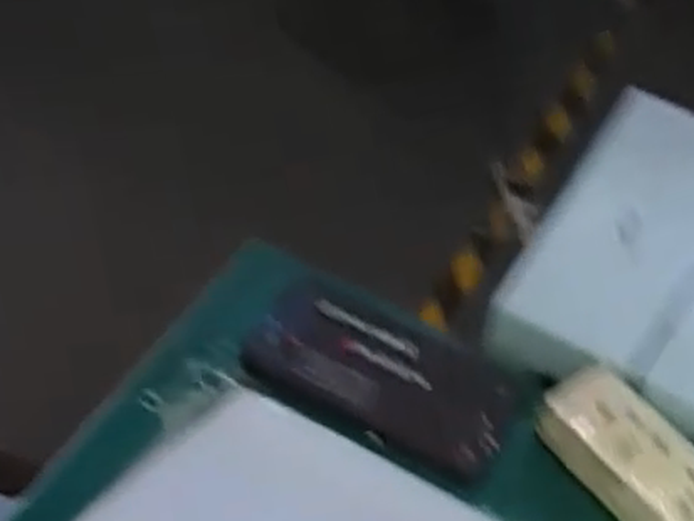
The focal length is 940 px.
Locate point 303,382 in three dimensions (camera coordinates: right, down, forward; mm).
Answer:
(-25, 71, 544)

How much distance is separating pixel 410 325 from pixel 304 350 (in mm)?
68

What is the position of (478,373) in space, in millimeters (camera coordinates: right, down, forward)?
(76, 66, 542)

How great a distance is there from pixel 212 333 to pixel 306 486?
0.123 m

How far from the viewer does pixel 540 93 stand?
2.279 meters

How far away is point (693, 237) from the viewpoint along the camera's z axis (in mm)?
625

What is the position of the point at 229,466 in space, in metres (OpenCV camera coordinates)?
(-0.062, 0.108, 0.488)

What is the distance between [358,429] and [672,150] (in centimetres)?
31.2

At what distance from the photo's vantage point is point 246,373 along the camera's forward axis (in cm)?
54.8

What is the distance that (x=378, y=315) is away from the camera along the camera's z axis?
576mm

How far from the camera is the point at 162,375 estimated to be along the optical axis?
542 mm

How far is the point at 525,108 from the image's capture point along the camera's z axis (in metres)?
2.289

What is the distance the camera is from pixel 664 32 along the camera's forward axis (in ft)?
7.071

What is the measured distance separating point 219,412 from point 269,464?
5.0 centimetres

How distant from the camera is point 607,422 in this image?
20.28 inches

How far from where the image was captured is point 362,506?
0.470 meters
